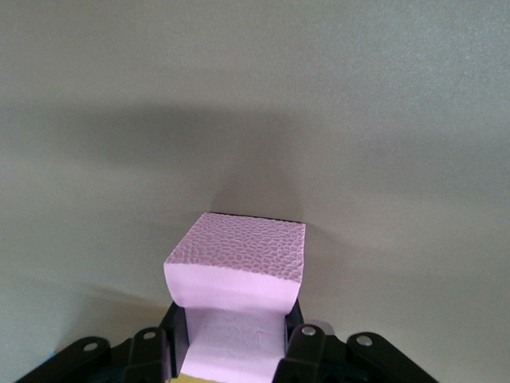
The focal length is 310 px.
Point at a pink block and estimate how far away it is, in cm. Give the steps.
Position in the image: (234, 270)
Opposite edges: (171, 292), (292, 305)
Apparent span = √((292 − 171)² + (305 − 292)²) = 122 px
True span ≈ 5.4 cm
Distance from the camera = focal length × true span ÷ apparent span = 310 × 5.4 ÷ 122 = 13.7 cm
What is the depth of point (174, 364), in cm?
12.2
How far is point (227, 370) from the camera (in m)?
0.142
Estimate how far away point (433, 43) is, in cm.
14.3
